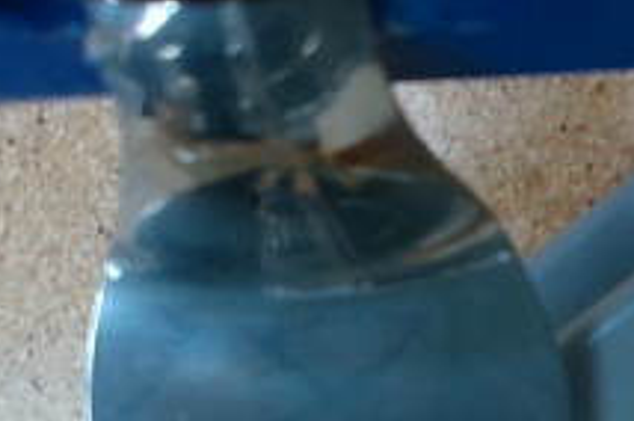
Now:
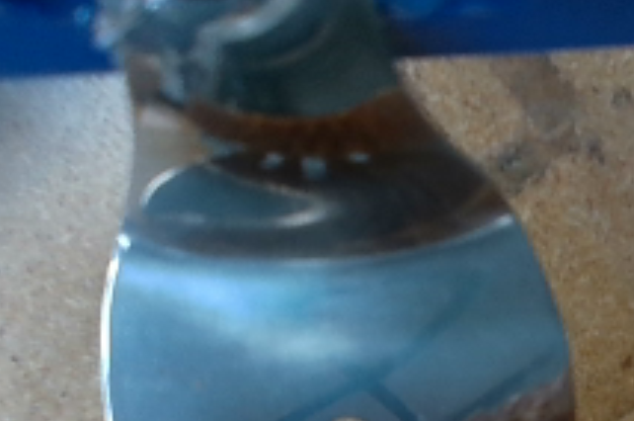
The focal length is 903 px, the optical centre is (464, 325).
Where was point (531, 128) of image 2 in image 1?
out of view
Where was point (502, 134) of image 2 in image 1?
out of view
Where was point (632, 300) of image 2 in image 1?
out of view
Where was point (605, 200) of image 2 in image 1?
out of view
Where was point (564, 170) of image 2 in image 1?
out of view
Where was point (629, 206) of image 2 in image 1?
out of view
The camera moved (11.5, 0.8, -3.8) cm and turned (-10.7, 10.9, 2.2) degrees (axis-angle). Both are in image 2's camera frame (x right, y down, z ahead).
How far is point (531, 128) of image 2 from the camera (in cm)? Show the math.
Same point in image 1: out of view, so can't triangulate
Depth by eye ≈ 20.3 cm
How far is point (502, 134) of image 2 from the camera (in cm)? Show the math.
Same point in image 1: out of view, so can't triangulate
Depth by eye ≈ 20.3 cm
